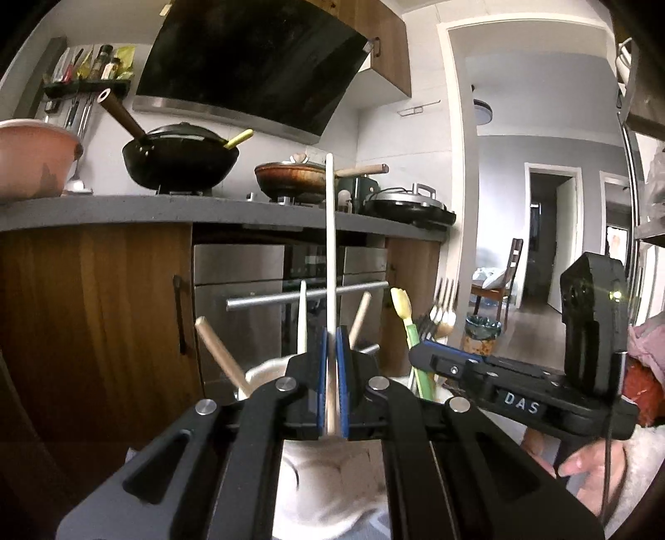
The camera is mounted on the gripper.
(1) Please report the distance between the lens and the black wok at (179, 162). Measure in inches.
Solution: 19.6 inches.
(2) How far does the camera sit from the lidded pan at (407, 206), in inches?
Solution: 34.2 inches.
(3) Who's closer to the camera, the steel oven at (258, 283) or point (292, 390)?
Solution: Point (292, 390).
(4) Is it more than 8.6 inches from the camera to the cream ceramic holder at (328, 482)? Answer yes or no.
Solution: No.
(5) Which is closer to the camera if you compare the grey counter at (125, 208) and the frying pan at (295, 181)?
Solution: The grey counter.
